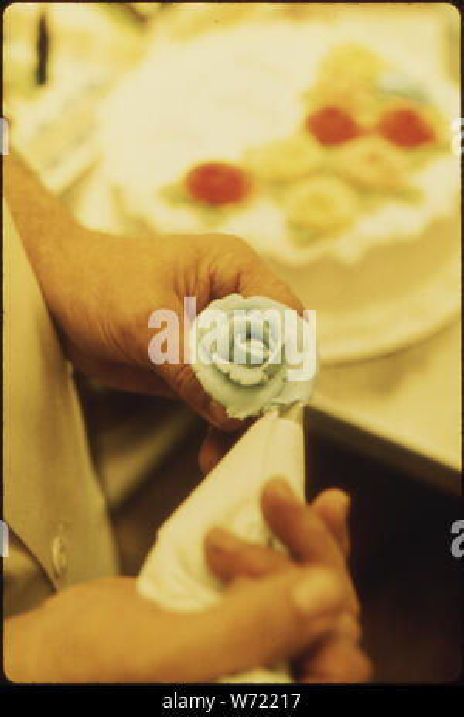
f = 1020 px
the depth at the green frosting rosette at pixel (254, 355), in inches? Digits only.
17.9
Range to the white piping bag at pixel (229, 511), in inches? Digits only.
17.6
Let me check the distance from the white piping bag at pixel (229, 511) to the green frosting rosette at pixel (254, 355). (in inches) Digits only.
2.8
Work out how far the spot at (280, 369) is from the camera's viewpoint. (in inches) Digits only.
18.6
